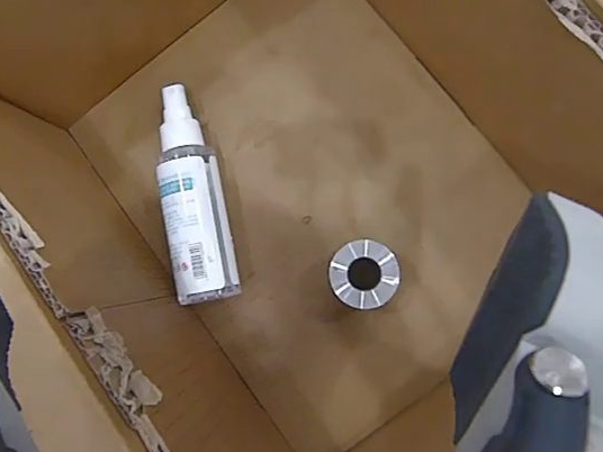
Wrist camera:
Query: How wide must the gripper open to fit around the spray bottle? Give it in cm.
Result: 4 centimetres
Query: how wide the grey metal spool at (x=361, y=267) is? Give it in cm.
Result: 4 centimetres
Query: Report the depth value at the spray bottle. Give it in cm.
Result: 33 centimetres
Query: How long is the spray bottle, measured along its longest visible side? Give it in cm.
Result: 14 centimetres
